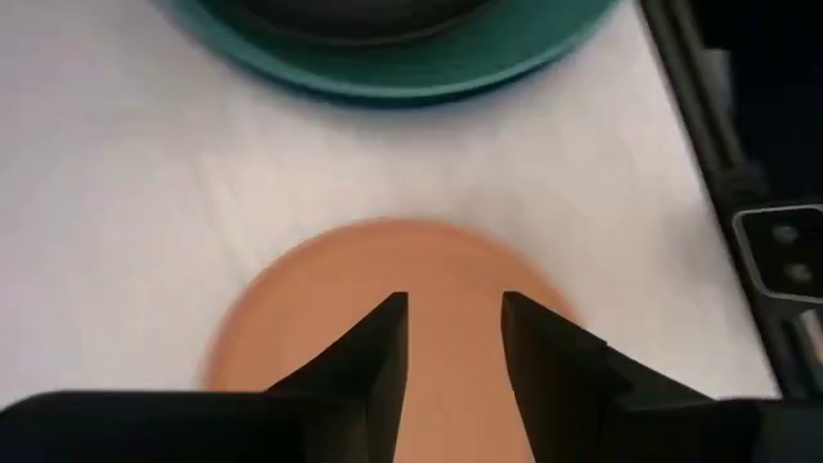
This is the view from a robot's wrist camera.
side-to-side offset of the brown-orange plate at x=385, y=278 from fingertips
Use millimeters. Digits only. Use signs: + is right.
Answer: -25
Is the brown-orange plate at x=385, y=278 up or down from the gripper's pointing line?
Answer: down
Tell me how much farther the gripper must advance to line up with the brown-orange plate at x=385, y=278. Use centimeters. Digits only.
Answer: 9.1
